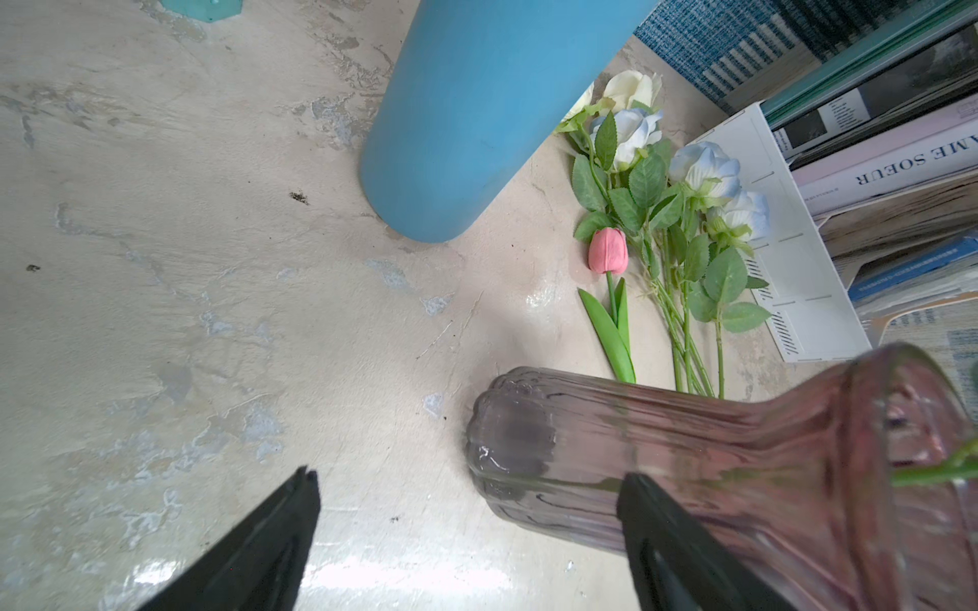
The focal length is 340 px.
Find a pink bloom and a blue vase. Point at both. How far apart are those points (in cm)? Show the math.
Pink bloom: pixel (609, 247), depth ~ 32.6 cm
Blue vase: pixel (497, 66), depth ~ 13.4 cm
Offset across the image ~ 12.7 cm
Depth offset = 32.6 - 13.4 = 19.2 cm
Total distance = sqrt(offset across the image**2 + depth offset**2) = sqrt(12.7**2 + 19.2**2) = 23.0 cm
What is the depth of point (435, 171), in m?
0.19
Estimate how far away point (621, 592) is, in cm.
28.6
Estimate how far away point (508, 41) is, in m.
0.12
